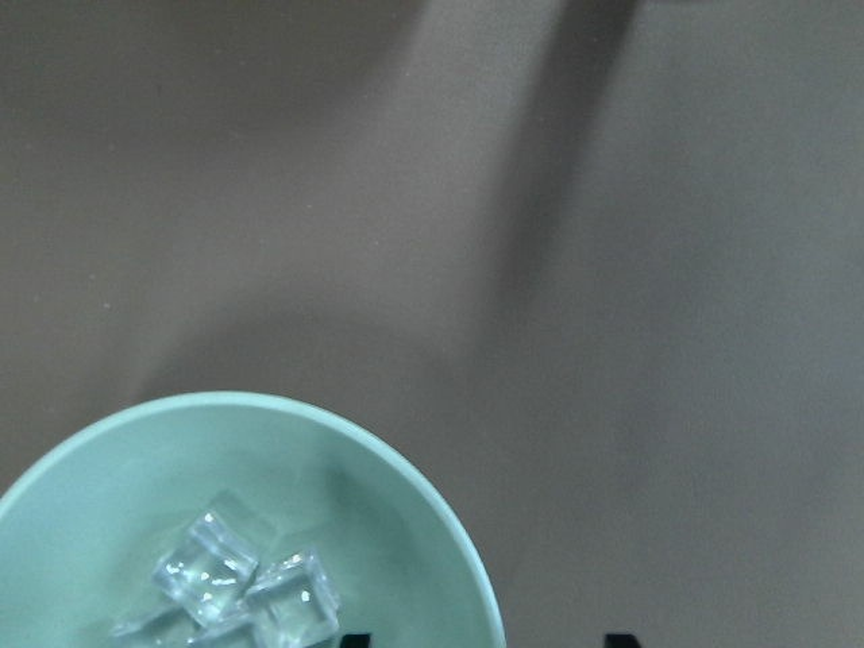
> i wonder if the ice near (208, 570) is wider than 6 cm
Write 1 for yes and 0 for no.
0
